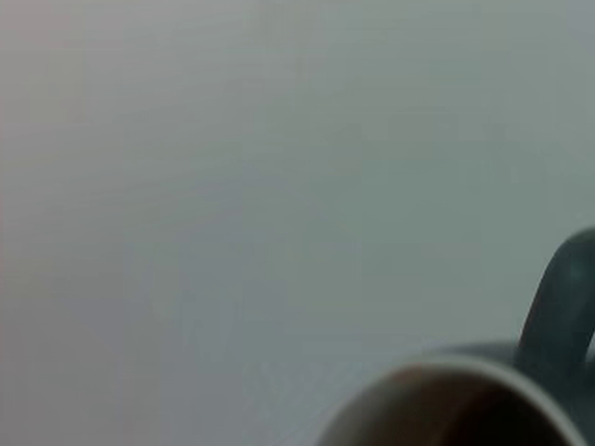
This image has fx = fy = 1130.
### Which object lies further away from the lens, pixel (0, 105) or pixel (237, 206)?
Looks like pixel (0, 105).

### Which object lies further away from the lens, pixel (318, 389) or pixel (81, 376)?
Looks like pixel (81, 376).

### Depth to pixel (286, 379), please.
About 36 cm.

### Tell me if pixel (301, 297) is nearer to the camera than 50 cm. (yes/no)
yes

